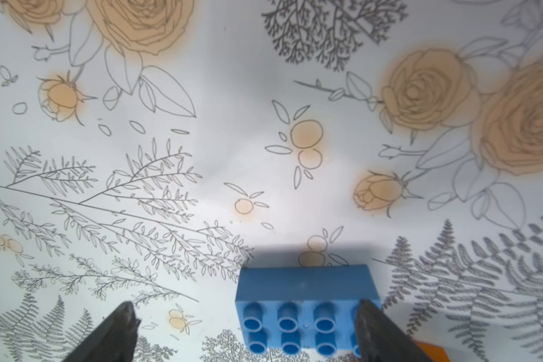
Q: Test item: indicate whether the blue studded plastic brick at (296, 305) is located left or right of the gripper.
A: Right
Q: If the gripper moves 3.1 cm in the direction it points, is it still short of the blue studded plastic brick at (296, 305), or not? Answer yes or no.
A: No
